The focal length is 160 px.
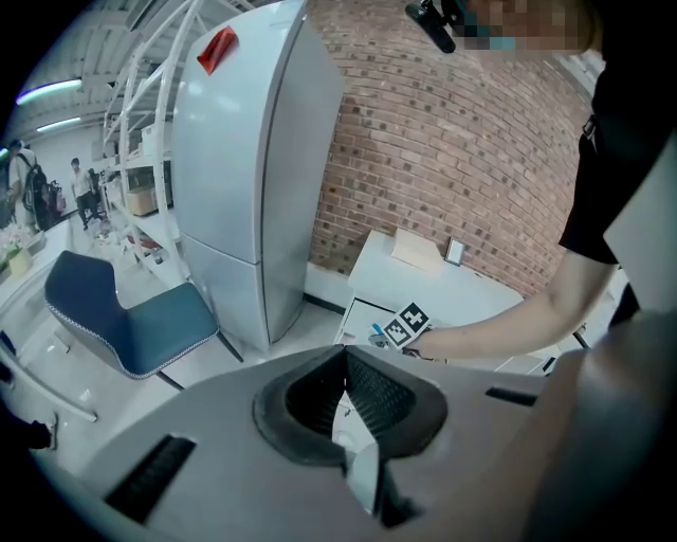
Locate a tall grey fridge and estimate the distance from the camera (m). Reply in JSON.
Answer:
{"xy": [255, 169], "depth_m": 0.349}

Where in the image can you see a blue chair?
(138, 317)

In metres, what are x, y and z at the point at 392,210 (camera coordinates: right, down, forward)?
(0.289, -0.348, 0.882)

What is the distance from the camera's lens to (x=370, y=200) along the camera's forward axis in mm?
885

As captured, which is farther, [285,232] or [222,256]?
[285,232]

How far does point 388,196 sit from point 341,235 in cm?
38.5

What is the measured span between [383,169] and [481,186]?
57.9 centimetres

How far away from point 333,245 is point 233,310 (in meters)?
0.729

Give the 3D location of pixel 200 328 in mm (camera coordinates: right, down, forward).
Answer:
(-567, 236, 487)

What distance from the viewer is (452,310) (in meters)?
0.504

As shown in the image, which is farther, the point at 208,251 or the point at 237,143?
the point at 208,251

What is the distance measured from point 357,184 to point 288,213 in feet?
1.538

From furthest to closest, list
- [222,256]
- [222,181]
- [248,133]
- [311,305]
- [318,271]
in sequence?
[311,305] > [318,271] > [222,256] > [222,181] > [248,133]

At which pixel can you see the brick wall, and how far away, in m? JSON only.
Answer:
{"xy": [454, 158], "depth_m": 0.654}

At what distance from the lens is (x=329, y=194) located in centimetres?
92.2

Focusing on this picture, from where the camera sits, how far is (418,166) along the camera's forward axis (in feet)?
2.401

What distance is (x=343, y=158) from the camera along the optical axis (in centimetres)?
80.1

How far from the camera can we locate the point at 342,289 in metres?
1.206

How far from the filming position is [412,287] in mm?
551

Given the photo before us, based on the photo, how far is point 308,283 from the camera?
124.5 cm
